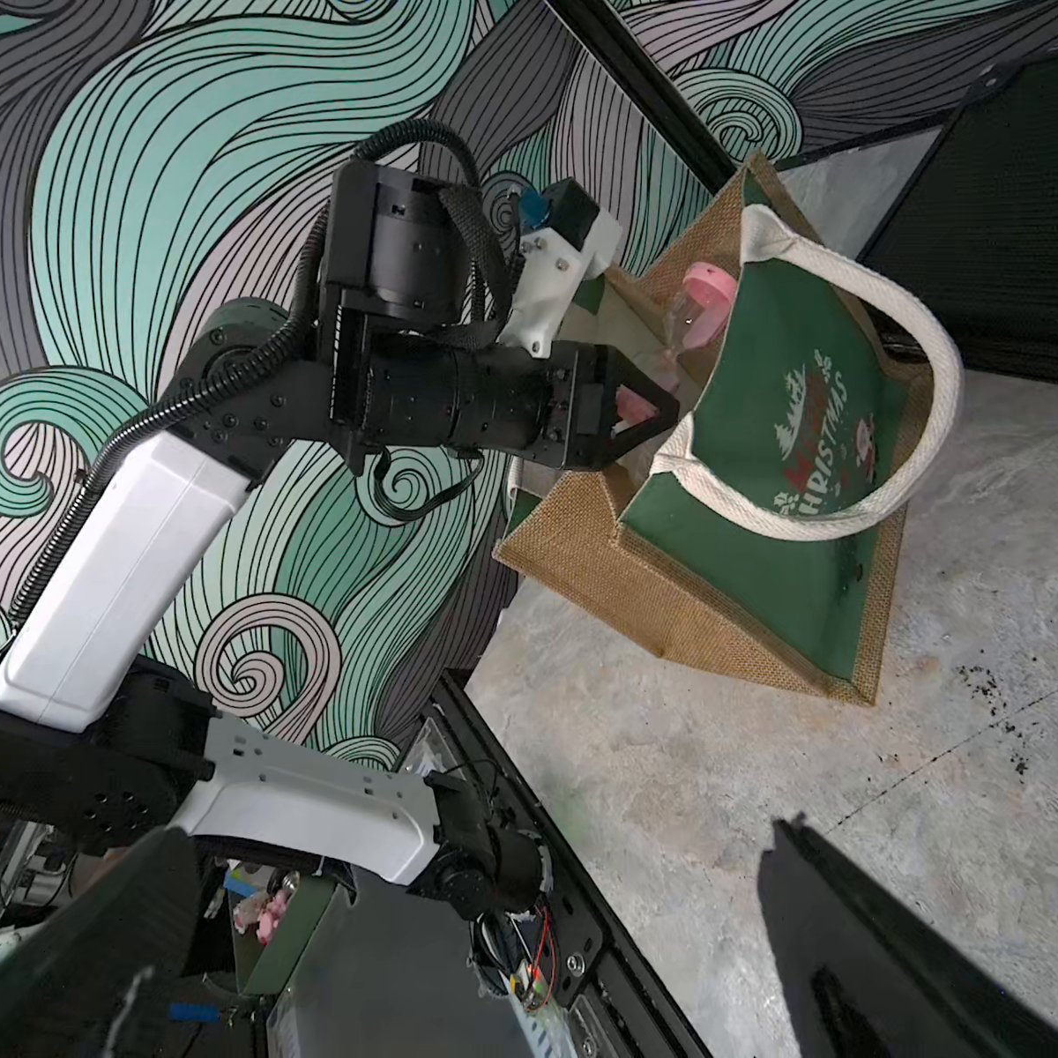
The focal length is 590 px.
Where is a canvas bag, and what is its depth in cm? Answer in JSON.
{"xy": [743, 604], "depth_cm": 35.0}
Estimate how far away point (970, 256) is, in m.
0.406
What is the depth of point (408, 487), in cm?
75.5
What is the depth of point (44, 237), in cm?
54.0
